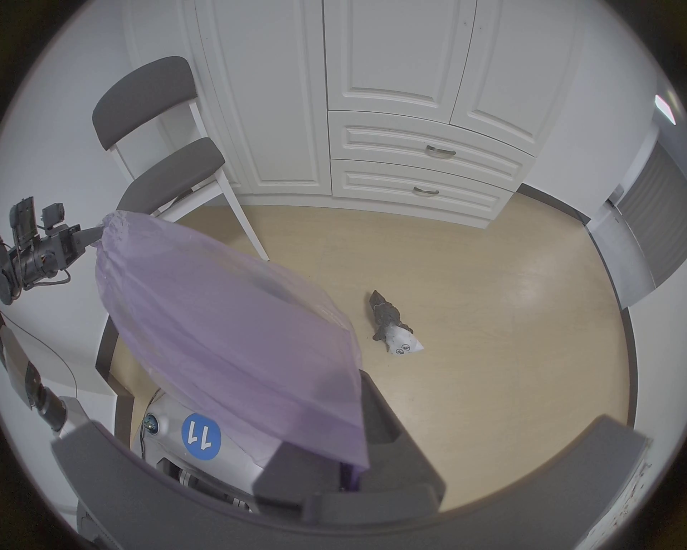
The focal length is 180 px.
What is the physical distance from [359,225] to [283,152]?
0.442 meters

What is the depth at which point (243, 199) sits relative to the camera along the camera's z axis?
0.855m

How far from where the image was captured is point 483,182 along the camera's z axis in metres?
0.592

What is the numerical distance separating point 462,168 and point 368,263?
0.519 m

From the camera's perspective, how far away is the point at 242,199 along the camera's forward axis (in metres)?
0.860

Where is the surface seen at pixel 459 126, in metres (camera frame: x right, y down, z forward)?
(0.378, -0.486, 0.441)

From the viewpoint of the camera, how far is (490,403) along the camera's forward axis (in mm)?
444

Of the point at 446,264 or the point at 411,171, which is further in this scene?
the point at 446,264

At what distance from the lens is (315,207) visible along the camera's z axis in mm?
877

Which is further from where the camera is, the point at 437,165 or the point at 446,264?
the point at 446,264

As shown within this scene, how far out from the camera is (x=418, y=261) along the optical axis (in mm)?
717

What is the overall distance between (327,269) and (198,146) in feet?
2.067

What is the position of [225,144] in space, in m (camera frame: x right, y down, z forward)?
(-0.485, -0.535, 0.581)

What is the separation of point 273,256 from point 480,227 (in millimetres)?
999

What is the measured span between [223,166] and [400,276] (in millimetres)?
906

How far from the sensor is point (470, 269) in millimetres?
699

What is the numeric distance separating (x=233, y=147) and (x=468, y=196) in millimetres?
1002

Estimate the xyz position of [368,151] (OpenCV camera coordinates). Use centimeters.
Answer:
(8.9, -44.3, 58.8)

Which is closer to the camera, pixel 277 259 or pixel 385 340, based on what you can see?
pixel 385 340

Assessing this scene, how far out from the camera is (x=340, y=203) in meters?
0.841

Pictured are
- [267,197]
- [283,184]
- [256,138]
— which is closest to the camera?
[256,138]

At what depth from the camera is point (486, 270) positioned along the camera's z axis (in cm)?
69.6

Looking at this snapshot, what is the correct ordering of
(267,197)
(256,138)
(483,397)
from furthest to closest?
(267,197)
(256,138)
(483,397)
